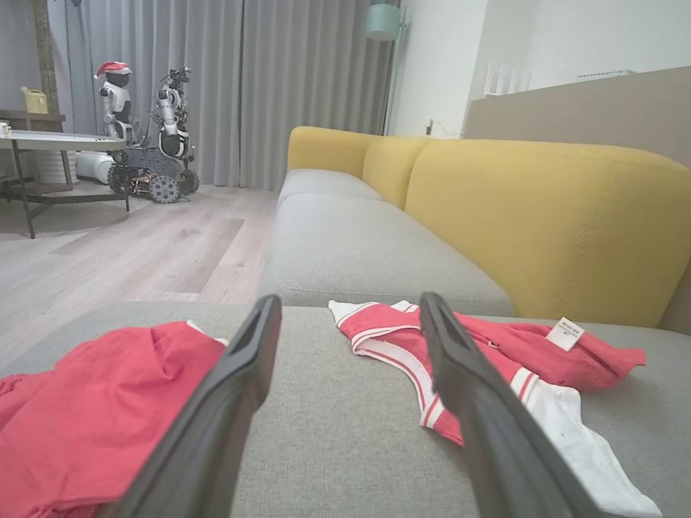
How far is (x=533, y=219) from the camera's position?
0.81 metres

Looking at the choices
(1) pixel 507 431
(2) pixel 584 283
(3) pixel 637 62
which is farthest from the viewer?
(3) pixel 637 62

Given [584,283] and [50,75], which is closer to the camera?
[584,283]

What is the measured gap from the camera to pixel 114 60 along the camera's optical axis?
3.22 metres

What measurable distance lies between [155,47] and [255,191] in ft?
5.06

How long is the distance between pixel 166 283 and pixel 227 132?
2.58 m

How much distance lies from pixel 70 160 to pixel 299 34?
2.28 meters

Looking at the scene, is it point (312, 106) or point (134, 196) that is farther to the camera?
point (312, 106)

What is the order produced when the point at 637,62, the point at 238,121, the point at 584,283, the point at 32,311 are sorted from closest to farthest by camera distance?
the point at 584,283 → the point at 32,311 → the point at 637,62 → the point at 238,121

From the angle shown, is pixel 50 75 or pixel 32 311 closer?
pixel 32 311

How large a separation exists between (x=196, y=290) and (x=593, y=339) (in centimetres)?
130.3

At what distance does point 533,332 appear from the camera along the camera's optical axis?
0.42m

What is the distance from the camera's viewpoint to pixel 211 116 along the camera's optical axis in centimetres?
347.4

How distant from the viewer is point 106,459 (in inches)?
8.69

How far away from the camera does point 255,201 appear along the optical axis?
10.321ft

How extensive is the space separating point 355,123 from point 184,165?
172.7cm

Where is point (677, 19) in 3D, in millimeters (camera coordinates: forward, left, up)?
(1069, -1054, 766)

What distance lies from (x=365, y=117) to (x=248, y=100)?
1.16 m

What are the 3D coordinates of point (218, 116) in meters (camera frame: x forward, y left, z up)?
(3.487, 1.242, 1.390)

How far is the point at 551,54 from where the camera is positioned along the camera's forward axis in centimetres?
166.4

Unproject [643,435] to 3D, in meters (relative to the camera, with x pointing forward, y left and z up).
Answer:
(0.329, -0.298, -0.176)

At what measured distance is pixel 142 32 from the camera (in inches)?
125.74

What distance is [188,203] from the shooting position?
2.75 meters
